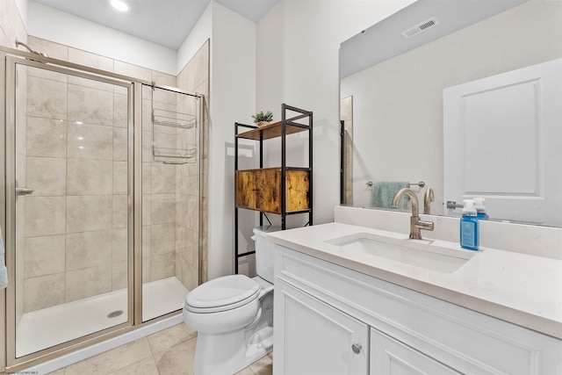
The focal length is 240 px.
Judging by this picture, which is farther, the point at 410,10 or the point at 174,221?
the point at 174,221

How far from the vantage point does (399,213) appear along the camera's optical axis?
112 centimetres

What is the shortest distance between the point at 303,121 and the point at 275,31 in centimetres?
84

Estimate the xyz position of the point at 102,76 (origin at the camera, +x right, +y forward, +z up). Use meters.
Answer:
(-1.27, 1.68, 0.79)

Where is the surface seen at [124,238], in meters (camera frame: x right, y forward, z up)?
(-1.18, 1.78, -0.38)

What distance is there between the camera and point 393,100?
1173 mm

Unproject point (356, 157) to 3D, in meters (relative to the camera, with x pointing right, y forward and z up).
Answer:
(0.43, 1.34, 0.17)

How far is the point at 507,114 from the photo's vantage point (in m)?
0.84

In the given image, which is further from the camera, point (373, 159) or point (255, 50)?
point (255, 50)

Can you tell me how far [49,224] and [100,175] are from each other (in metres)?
0.47

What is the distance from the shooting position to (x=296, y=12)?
5.58 ft

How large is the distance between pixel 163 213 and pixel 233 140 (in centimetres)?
95

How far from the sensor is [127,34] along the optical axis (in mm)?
2227

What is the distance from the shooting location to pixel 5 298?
1.31m

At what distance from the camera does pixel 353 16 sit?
1.34 m

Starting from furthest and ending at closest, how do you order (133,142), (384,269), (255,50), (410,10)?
1. (255,50)
2. (133,142)
3. (410,10)
4. (384,269)

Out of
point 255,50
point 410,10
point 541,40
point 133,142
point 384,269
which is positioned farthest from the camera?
point 255,50

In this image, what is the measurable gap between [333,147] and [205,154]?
108 centimetres

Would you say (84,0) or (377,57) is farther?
(84,0)

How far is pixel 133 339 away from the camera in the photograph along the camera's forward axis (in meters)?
1.60

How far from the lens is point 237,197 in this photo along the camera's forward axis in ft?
6.09

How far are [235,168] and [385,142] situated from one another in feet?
3.74

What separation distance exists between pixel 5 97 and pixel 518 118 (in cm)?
243
